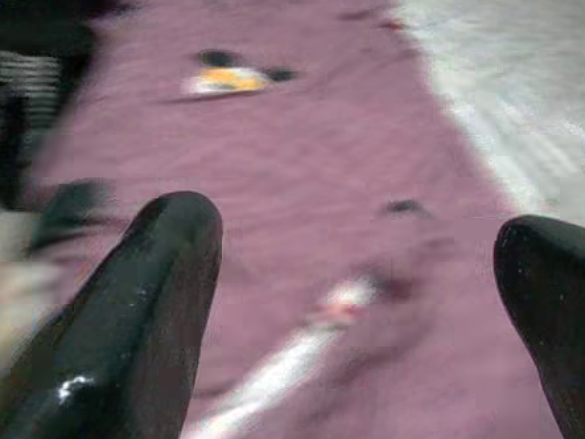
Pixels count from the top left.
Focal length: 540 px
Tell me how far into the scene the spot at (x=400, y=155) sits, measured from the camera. 534 mm
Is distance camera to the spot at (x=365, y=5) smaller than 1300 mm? yes
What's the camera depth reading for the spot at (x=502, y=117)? 684 mm
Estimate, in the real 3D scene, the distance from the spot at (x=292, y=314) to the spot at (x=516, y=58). 710 mm
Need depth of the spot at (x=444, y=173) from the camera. 513 mm
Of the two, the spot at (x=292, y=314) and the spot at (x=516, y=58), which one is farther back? the spot at (x=516, y=58)
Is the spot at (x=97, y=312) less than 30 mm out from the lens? no
